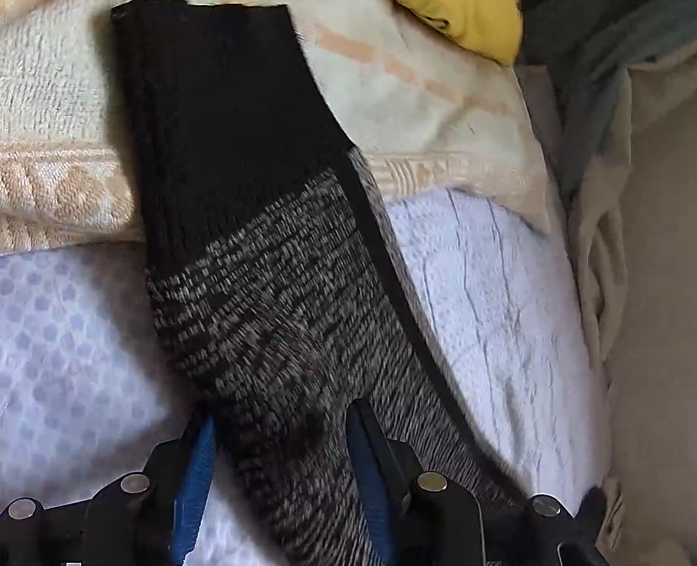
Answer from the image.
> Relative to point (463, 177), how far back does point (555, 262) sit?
About 23.2 cm.
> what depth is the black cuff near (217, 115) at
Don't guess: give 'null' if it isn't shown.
About 11.2 cm.
